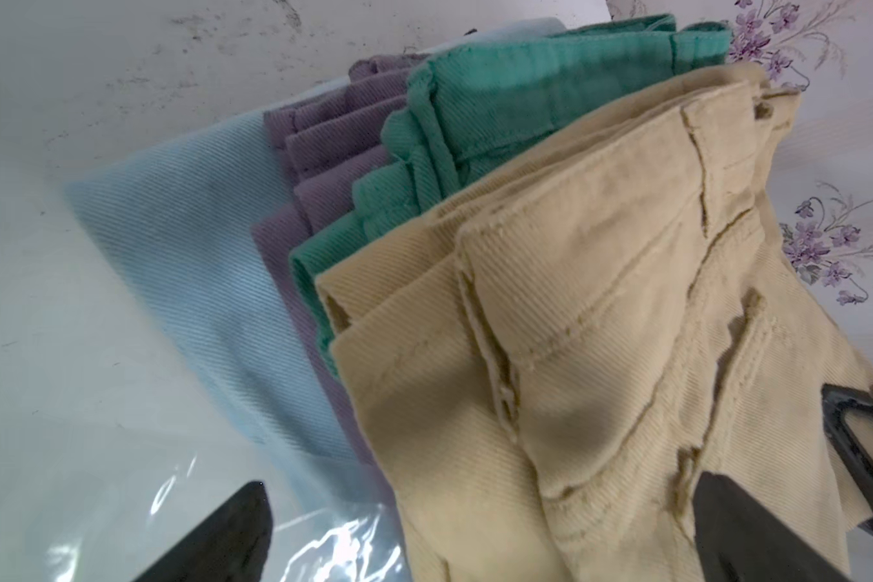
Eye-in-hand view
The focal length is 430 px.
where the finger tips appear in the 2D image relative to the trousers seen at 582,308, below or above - below
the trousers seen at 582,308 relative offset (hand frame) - right by 22 millimeters, up by 30 millimeters and forward by 25 millimeters
